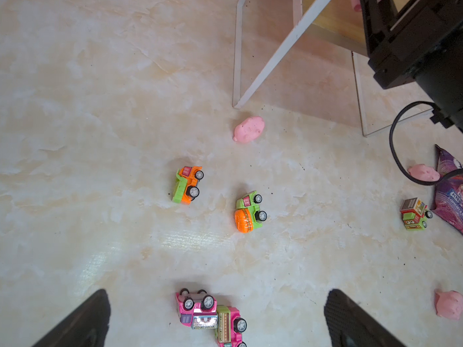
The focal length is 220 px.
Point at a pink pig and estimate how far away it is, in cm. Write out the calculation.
Pixel: (248, 130)
Edge pixels: (235, 140), (263, 119)
Size in the image = √((263 - 235)² + (140 - 119)²) = 35 px
Physical size ≈ 5.1 cm
Depth = focal length · physical size / size in the image = 220 · 5.1 / 35 = 32.1 cm
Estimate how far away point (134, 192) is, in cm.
28.0
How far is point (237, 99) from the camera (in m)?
0.363
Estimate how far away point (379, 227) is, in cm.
40.4
